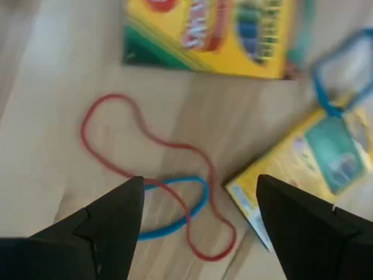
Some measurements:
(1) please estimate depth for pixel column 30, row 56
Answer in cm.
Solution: about 12.8 centimeters
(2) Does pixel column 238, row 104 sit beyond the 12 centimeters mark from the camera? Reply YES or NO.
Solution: YES
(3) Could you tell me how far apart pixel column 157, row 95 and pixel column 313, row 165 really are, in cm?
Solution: about 12.0 centimeters
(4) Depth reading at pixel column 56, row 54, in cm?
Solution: about 13.1 centimeters
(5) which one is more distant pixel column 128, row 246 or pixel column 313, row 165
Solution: pixel column 313, row 165
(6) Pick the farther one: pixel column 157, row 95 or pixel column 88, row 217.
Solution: pixel column 157, row 95
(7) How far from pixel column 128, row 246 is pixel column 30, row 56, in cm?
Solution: about 11.0 centimeters
